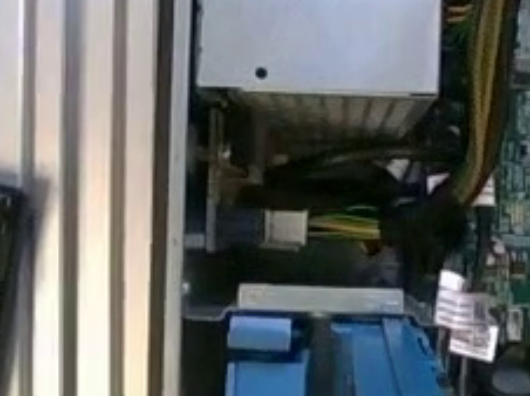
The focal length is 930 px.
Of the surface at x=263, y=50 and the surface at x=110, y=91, the surface at x=263, y=50 is higher.
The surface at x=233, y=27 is 7 inches above the table.
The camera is 16 inches above the table.
